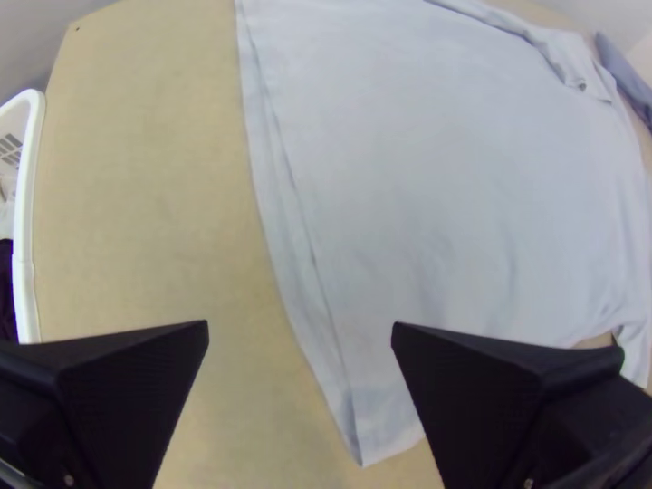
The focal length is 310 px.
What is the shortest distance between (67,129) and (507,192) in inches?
17.46

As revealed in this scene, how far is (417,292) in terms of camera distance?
9.24 inches

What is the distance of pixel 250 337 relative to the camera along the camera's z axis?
21.6 cm

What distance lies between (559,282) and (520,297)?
6.3 centimetres

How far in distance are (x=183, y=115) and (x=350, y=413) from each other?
0.285 meters

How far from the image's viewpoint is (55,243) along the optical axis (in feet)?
0.676

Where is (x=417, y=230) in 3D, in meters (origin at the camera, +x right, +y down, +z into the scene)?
(0.072, -0.011, 0.241)

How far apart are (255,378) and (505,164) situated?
0.294 meters

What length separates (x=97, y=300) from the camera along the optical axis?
0.204 metres

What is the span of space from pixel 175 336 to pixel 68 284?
0.718 ft

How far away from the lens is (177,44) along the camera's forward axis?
251 millimetres

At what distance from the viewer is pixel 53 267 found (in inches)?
7.96

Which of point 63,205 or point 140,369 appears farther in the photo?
point 63,205

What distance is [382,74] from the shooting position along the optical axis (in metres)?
0.265

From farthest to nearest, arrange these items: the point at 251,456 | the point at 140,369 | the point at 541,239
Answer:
the point at 541,239 > the point at 251,456 > the point at 140,369

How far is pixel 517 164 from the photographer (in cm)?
26.6

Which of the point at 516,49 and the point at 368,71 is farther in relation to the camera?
the point at 516,49

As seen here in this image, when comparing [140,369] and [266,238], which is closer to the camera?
[140,369]

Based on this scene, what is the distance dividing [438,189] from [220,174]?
17.9 cm

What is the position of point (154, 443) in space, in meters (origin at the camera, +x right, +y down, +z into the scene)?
(-0.045, 0.053, 0.062)

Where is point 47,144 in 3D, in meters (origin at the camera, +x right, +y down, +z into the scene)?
(-0.290, -0.110, 0.218)

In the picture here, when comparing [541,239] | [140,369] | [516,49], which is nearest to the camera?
[140,369]

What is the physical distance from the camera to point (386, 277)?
233mm
